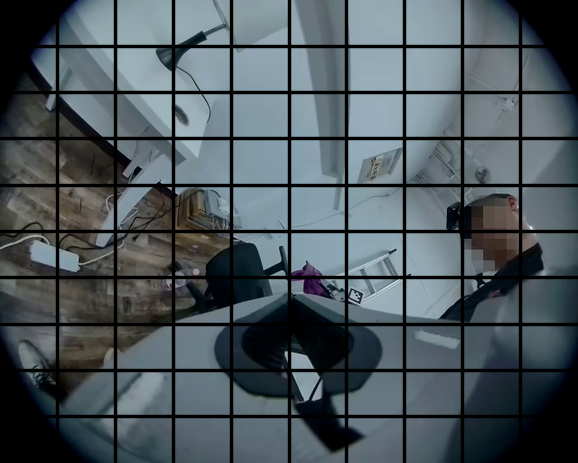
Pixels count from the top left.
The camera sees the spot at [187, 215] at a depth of 78.7 cm.
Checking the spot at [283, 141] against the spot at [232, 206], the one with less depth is the spot at [283, 141].
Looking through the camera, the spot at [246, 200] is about 123.5 cm away.
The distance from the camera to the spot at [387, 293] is 135.3 cm.
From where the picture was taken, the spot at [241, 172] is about 96.1 cm away.
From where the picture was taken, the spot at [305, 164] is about 109.4 cm away.
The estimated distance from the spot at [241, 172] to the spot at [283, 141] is 38.5 cm.
